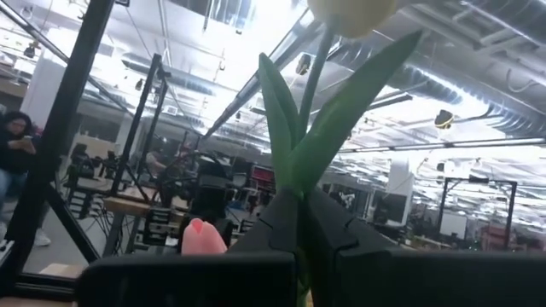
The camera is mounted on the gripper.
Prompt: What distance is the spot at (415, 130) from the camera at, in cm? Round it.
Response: approx. 449 cm

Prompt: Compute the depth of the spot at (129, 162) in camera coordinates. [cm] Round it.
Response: approx. 198 cm

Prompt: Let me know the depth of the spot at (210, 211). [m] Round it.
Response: approx. 0.47 m

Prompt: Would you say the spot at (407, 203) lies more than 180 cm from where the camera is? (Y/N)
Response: Y

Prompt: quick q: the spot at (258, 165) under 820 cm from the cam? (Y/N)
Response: Y

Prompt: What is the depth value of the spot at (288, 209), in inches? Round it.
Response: approx. 3 in

